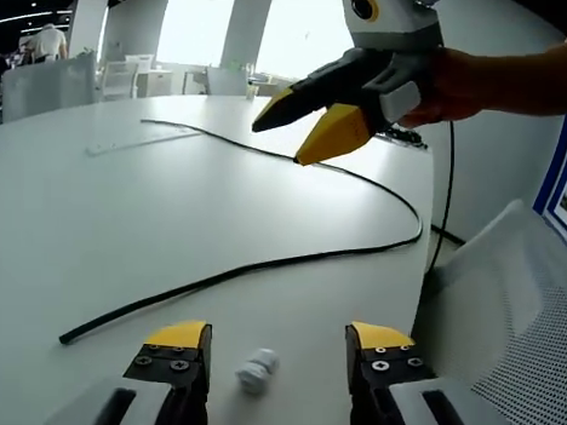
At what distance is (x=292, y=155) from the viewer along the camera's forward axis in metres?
0.62

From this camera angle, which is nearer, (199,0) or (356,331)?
(356,331)

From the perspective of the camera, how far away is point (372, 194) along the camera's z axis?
0.53m

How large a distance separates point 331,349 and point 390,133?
163.2 cm

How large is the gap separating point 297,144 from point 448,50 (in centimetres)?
57.2

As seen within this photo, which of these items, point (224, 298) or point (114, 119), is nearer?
point (224, 298)

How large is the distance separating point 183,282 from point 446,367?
0.906ft

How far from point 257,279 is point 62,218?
0.847 feet

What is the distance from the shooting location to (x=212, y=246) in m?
0.28

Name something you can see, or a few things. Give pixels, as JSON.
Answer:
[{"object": "small white cable gland", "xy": [258, 371]}]

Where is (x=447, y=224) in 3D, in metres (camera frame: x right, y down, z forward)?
(1.662, 0.124, 2.215)

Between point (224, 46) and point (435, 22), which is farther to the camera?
point (224, 46)

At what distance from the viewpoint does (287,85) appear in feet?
9.01

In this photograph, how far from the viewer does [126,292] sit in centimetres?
19.0

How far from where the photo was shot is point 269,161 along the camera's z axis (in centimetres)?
54.4

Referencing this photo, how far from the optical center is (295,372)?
0.561 feet

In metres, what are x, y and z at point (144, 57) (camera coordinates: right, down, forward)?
(-1.911, -2.152, 2.694)

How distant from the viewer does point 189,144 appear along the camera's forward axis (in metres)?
0.53
